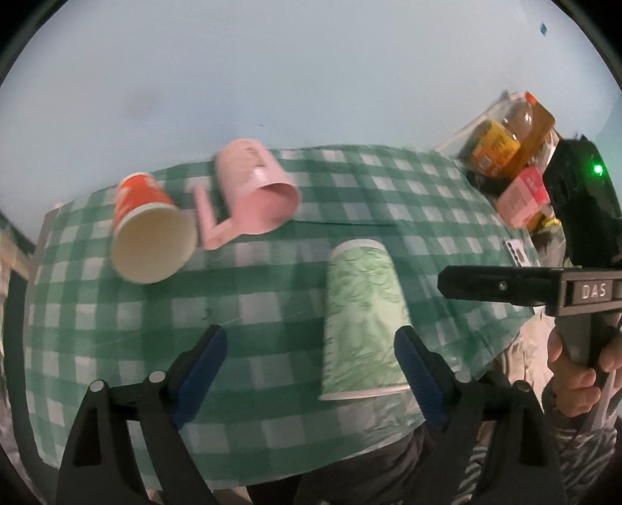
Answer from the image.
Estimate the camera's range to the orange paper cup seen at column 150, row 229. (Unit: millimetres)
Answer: Around 173 mm.
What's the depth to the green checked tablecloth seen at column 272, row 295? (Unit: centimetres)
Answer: Around 23.5 cm.
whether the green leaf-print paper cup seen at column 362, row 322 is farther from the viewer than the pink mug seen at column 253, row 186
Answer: No.
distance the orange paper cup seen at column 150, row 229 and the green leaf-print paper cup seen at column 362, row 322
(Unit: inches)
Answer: Around 7.5 in.
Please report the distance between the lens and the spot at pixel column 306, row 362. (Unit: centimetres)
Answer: Around 20.9 cm.
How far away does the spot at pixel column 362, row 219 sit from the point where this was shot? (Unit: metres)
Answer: Around 0.305 m.
